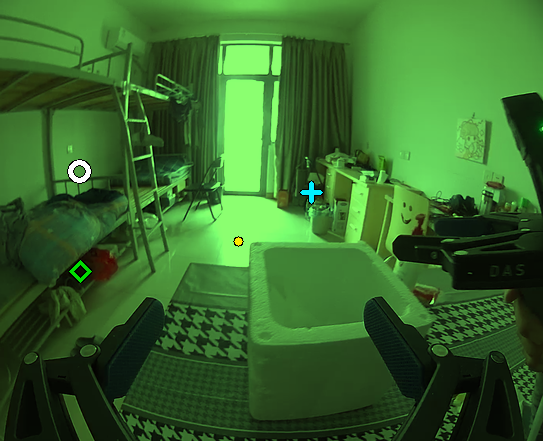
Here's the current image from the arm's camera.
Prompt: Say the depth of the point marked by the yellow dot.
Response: about 8 ft

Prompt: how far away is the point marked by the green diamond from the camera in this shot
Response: about 4 ft

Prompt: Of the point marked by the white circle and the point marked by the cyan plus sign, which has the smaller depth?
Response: the point marked by the white circle

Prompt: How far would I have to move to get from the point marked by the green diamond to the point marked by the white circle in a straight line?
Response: about 5 ft

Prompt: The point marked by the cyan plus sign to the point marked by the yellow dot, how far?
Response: about 5 ft

